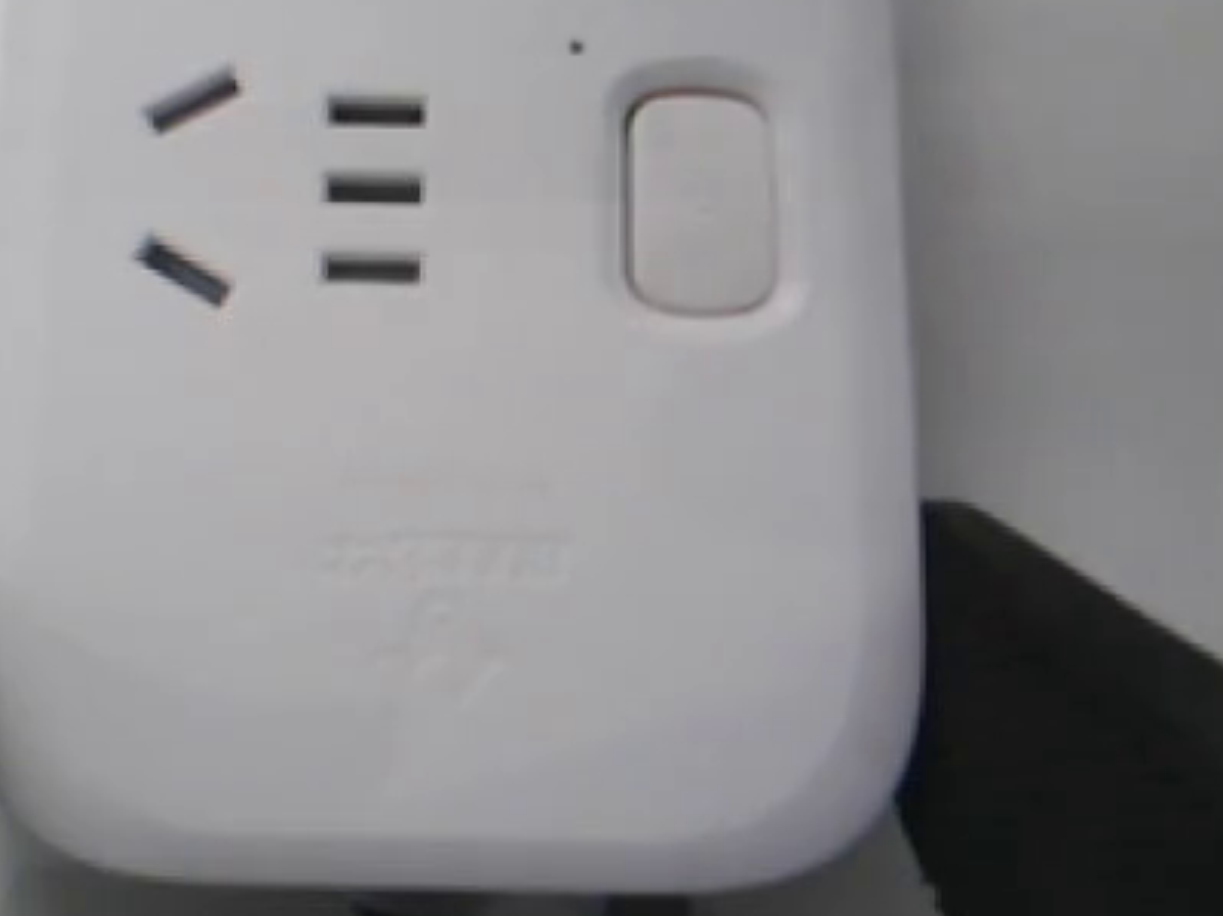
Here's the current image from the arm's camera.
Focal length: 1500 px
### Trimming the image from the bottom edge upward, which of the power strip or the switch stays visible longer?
the switch

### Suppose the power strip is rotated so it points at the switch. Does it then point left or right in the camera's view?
right

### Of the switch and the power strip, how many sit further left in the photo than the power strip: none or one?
none

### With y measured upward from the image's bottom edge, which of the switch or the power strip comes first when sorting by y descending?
the switch

